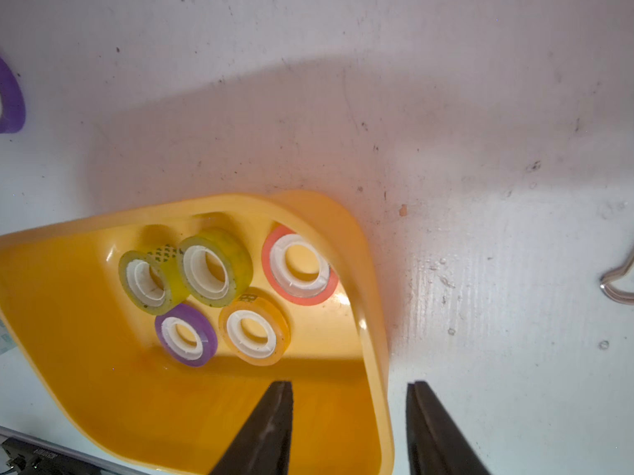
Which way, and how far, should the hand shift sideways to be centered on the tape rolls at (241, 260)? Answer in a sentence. For the fingers to line up with the tape rolls at (241, 260), the hand should shift 76 mm to the left.
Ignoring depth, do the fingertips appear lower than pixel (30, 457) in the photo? No.
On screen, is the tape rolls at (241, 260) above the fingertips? Yes.
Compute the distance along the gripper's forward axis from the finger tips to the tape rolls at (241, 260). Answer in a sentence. Measured along the approach axis, the fingertips are short of the tape rolls at (241, 260) by 93 mm.
